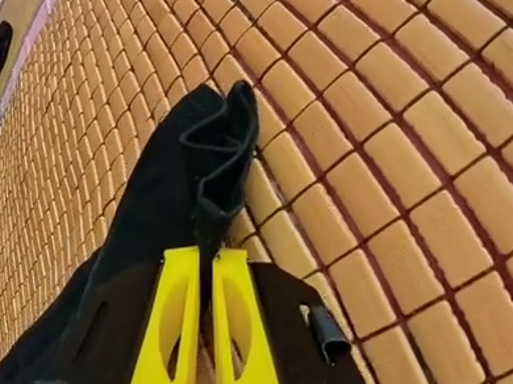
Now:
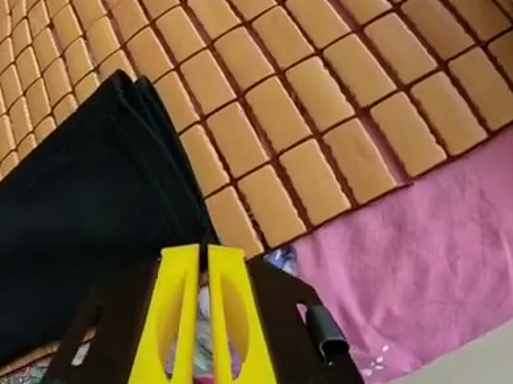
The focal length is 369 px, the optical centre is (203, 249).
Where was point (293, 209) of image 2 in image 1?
out of view
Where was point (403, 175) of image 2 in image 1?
out of view
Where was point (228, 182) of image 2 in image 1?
[484, 382]
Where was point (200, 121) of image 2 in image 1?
[445, 296]
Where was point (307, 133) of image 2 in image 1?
out of view
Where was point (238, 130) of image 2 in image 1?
[498, 314]
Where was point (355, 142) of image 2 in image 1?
out of view
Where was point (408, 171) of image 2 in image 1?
out of view
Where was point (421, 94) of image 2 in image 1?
out of view
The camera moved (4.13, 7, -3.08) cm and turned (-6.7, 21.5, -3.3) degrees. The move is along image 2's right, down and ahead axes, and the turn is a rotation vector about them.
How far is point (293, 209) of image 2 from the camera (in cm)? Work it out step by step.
Same point in image 1: out of view, so can't triangulate
Estimated depth ≈ 15.9 cm
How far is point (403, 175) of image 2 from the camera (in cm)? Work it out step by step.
Same point in image 1: out of view, so can't triangulate
Estimated depth ≈ 14.0 cm
